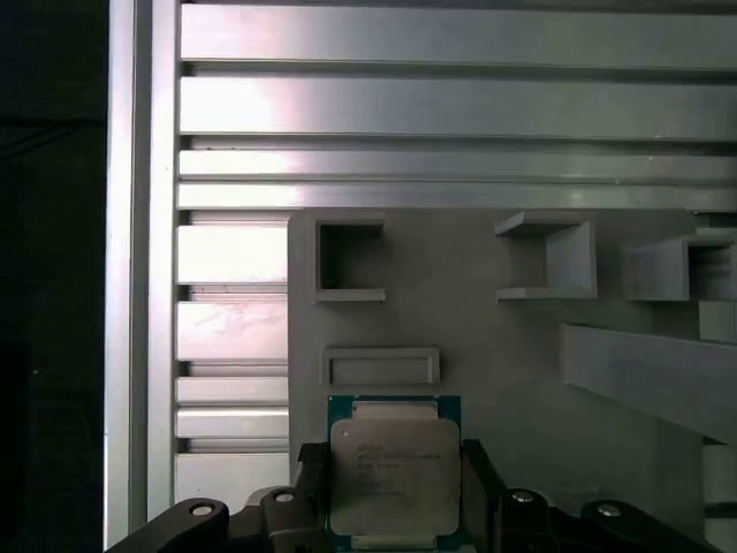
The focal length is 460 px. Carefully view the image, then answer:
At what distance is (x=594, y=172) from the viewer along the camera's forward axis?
249mm

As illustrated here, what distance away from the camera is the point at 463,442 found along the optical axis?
15.4cm

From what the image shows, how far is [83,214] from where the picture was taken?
1.073 metres

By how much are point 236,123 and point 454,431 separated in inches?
7.48

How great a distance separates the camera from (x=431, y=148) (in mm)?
247

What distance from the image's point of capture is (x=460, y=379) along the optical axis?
237 millimetres

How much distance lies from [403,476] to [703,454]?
0.201m

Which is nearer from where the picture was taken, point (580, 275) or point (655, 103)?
point (580, 275)

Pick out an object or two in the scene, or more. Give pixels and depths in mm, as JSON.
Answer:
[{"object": "grey fixture plate", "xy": [495, 346], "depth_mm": 238}, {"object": "cpu", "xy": [395, 472], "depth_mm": 147}]

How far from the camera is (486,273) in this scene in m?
0.239

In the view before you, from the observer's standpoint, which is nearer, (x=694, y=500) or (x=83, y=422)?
(x=694, y=500)

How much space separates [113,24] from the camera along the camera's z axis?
0.241 m

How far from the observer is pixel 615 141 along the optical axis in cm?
25.0

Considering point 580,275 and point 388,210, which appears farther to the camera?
point 388,210

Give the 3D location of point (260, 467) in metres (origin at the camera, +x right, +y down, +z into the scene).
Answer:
(-0.055, 0.098, 0.239)

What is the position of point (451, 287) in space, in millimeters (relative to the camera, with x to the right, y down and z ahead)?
(45, 3, 238)

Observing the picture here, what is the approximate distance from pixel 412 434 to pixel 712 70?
265 mm

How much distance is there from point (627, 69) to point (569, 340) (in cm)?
15.4
